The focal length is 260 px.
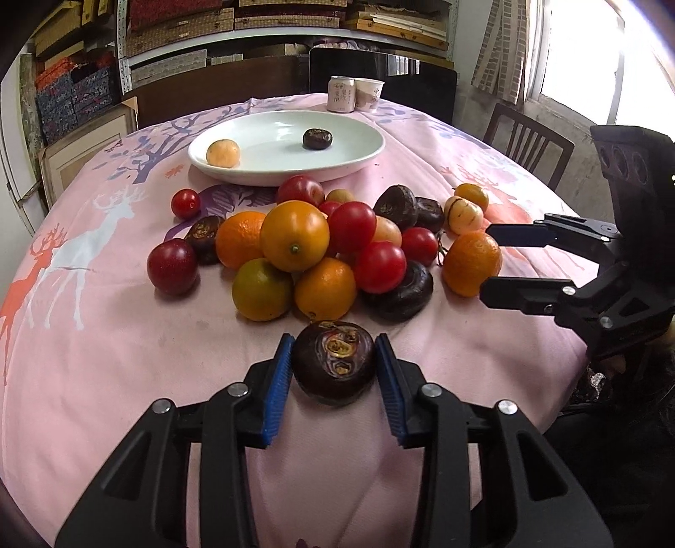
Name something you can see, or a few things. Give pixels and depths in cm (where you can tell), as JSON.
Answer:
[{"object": "small orange fruit", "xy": [222, 153], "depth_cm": 25.5}, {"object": "dark purple water chestnut", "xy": [334, 361]}, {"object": "white plate", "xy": [363, 158], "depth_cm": 24.4}, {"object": "chair", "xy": [527, 143], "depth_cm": 66.8}, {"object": "paper cup", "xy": [369, 94], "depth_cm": 49.8}, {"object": "can", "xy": [341, 94], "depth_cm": 48.5}]

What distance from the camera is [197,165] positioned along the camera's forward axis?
228 millimetres

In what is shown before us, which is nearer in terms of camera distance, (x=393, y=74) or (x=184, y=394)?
(x=184, y=394)

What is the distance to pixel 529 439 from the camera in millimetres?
47

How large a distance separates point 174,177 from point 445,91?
166.8cm

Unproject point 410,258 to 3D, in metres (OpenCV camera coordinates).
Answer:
(0.056, -0.014, 0.182)

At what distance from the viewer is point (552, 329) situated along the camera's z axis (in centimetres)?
14.3

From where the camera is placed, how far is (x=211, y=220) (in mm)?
186

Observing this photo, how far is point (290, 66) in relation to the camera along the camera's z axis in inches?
37.65

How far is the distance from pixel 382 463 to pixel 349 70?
10.754 feet

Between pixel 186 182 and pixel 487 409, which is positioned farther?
pixel 186 182

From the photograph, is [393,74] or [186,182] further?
[393,74]

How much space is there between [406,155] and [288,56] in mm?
1119

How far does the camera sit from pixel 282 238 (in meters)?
0.119

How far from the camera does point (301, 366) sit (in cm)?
10.3

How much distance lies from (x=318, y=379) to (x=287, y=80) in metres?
1.385

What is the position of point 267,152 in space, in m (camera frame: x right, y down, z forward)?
(-0.089, -0.168, 0.312)

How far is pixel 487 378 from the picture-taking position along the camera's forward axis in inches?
4.95
